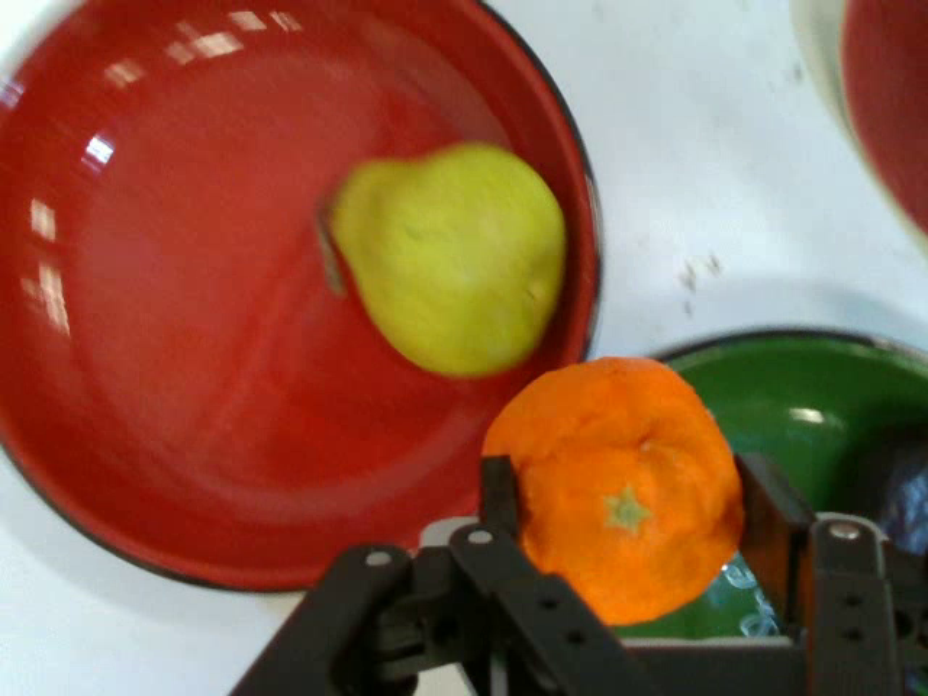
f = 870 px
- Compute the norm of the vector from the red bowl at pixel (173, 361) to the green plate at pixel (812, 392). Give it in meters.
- Best guess: 0.250 m.
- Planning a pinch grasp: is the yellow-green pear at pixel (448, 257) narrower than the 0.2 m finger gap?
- yes
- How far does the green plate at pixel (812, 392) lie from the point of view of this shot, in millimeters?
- Around 332 mm.
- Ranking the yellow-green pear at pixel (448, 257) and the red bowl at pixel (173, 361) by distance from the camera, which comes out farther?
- The red bowl is the more distant one.
